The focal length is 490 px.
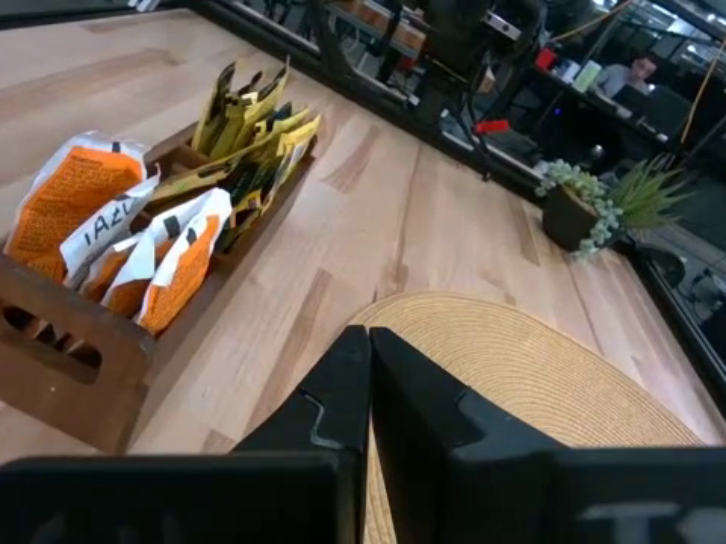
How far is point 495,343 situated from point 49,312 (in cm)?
30.8

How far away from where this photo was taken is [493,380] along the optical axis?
344 millimetres

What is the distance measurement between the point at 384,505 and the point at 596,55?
14.501ft

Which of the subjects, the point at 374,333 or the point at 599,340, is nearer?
the point at 374,333

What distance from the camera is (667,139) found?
3964 mm

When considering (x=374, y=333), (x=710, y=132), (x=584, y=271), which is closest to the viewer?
(x=374, y=333)

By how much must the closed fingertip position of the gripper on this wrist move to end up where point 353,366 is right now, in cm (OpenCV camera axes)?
(-0.5, -0.2, -2.7)

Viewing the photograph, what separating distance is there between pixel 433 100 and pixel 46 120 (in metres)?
0.496

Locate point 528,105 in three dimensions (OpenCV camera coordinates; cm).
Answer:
(131.8, -133.8, 401.6)

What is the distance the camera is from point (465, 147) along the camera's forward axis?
2.288 feet

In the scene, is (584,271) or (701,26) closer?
(584,271)

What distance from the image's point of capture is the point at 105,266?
0.163 metres

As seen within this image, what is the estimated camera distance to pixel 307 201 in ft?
1.345

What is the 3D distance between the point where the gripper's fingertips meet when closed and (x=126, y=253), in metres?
0.105

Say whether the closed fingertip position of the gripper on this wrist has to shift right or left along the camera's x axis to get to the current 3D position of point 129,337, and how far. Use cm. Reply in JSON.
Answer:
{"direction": "left", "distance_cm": 7.8}

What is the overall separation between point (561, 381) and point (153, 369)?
0.320 meters

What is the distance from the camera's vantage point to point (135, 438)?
0.631ft

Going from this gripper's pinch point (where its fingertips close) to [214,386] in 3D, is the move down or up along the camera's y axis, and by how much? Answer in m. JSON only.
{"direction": "down", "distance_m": 0.037}

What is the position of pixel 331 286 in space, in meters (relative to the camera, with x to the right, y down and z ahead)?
(-0.022, 0.010, 0.338)

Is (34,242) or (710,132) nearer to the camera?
(34,242)

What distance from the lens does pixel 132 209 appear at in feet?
0.594

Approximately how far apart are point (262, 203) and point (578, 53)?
14.200ft

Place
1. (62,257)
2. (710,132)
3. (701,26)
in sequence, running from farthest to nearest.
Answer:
(710,132), (701,26), (62,257)

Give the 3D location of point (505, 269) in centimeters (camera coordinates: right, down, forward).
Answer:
(14.0, -0.2, 49.8)

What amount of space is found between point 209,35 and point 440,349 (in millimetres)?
514

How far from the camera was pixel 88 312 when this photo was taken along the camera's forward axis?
15.1cm

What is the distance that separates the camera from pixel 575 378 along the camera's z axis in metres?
0.402
